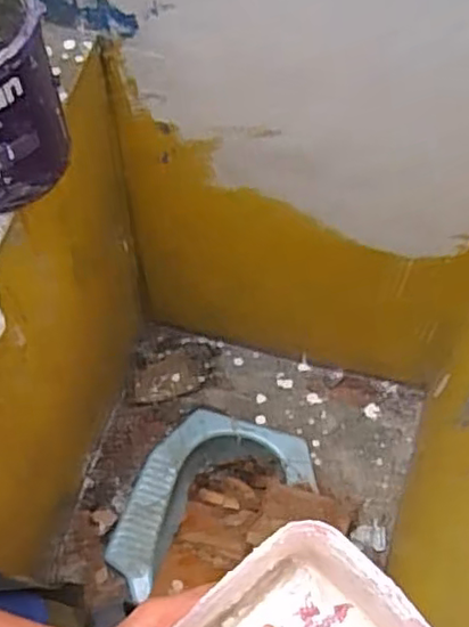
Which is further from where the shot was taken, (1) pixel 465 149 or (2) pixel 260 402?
(2) pixel 260 402

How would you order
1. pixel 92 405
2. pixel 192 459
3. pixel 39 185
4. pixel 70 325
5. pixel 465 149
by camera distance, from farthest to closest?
pixel 192 459 > pixel 92 405 > pixel 70 325 > pixel 465 149 > pixel 39 185

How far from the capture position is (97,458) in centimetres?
138.0

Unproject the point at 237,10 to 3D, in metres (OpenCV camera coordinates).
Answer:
(-0.001, -0.333, 0.880)

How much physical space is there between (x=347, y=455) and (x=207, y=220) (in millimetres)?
551

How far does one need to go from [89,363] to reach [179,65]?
0.47 metres

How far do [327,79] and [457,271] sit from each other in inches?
15.06

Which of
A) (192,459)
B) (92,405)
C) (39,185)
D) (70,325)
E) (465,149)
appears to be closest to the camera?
(39,185)

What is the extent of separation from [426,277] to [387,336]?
187mm

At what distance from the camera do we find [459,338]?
125.1cm

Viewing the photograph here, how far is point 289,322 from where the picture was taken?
1.39 m

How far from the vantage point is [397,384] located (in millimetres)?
1487

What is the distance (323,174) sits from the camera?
1055 millimetres

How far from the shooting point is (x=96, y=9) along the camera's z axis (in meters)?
0.92

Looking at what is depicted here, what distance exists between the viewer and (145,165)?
113.1 cm

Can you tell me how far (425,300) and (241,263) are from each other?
1.027ft

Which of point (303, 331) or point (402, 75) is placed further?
point (303, 331)

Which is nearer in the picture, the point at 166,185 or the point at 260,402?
the point at 166,185

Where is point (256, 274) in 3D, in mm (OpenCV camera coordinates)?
(37, -63, 1293)

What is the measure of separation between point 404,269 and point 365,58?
0.38 m

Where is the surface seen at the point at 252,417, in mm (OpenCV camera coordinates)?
(36, 216, 1452)

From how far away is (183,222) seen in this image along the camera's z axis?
1220 millimetres

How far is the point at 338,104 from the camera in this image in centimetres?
94.4
